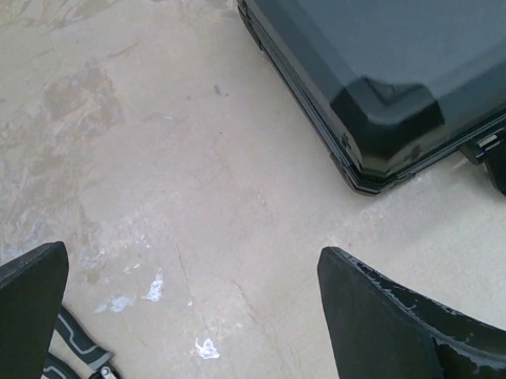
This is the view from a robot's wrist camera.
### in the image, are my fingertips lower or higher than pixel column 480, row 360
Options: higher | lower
higher

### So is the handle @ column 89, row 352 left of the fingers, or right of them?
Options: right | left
left

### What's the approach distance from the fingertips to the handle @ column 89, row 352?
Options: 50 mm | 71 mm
71 mm

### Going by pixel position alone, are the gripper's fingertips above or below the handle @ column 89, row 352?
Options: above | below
above

